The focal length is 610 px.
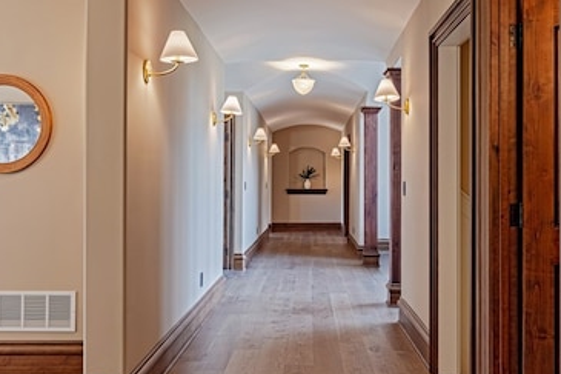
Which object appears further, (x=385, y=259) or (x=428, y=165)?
(x=385, y=259)

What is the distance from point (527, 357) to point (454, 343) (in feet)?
3.72

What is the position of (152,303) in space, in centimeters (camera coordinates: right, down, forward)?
(-74, 68, 358)

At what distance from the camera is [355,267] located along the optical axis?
8824mm

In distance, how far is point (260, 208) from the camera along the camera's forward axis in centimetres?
1220

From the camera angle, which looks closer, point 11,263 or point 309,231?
point 11,263

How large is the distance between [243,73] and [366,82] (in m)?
1.66

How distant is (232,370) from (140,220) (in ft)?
3.88

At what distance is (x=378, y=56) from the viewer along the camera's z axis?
20.3 feet

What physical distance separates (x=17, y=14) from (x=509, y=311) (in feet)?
10.7

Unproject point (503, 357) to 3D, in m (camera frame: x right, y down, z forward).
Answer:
(0.93, 0.71, 2.52)

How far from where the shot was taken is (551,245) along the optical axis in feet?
8.15

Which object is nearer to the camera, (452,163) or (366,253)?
(452,163)

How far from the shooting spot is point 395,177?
6.30m

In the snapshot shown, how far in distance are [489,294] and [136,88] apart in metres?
2.02

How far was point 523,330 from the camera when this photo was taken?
8.17 feet

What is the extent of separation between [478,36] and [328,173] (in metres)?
14.2

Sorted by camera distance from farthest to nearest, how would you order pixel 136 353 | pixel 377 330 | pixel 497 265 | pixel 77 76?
pixel 377 330 → pixel 77 76 → pixel 136 353 → pixel 497 265

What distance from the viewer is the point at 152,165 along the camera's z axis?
3.60 meters

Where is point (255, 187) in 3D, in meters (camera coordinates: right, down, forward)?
(-0.44, 0.00, 11.20)

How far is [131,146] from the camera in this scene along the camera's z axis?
3.13 meters

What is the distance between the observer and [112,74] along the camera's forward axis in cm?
301

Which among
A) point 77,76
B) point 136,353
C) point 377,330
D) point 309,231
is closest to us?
point 136,353
